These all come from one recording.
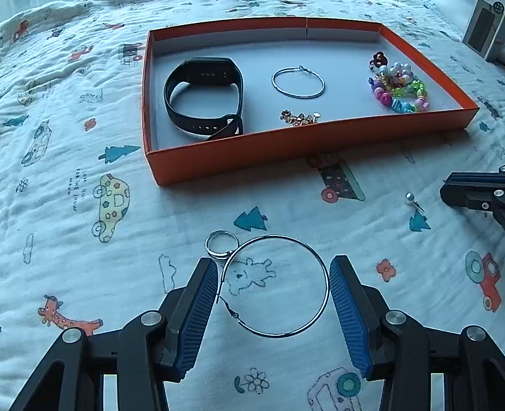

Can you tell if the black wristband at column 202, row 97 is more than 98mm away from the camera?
Yes
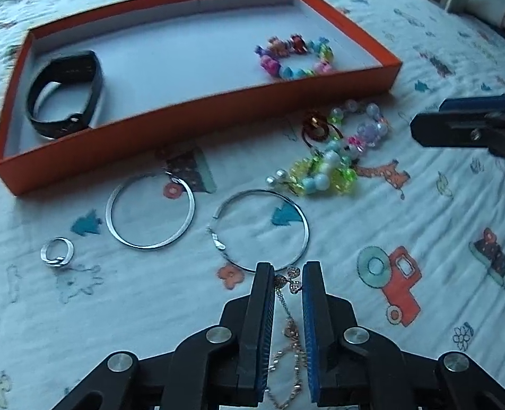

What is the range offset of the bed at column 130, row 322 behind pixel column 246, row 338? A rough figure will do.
About 55mm.
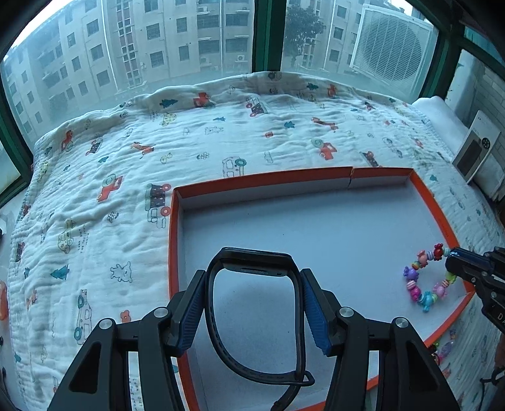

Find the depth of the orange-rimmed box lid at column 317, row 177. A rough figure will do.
Depth: 194mm.
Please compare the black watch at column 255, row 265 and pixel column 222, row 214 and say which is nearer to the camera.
The black watch at column 255, row 265 is in front.
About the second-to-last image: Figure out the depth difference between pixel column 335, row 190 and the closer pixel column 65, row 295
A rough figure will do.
I'd say 45mm.
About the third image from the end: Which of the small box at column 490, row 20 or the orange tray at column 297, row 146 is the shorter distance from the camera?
Closer: the orange tray
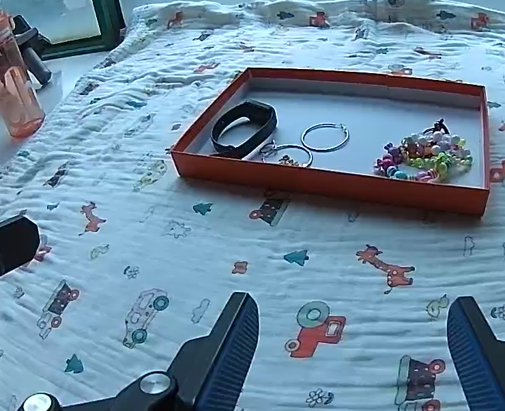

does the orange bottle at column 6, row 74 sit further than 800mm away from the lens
No
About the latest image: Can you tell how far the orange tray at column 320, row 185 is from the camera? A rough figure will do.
Around 359mm.
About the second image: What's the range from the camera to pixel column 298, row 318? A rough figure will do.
The camera is 142mm from pixel column 298, row 318.
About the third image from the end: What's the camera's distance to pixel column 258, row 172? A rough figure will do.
It's 188mm away.
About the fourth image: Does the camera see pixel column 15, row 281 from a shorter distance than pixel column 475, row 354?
No
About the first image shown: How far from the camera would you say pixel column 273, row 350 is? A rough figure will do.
I'd say 124mm.
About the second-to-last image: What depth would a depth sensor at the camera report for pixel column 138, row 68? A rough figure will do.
About 259mm from the camera.
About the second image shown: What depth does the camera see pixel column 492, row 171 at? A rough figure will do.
Somewhere near 202mm.
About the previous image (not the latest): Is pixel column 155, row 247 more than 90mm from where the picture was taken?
Yes
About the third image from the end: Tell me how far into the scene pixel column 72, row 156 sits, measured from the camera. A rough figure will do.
166mm, roughly.
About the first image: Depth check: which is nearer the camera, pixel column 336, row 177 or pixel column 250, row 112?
Pixel column 336, row 177 is closest.
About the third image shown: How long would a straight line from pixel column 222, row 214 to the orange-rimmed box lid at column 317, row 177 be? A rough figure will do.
102mm
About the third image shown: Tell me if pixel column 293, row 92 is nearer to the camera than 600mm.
Yes
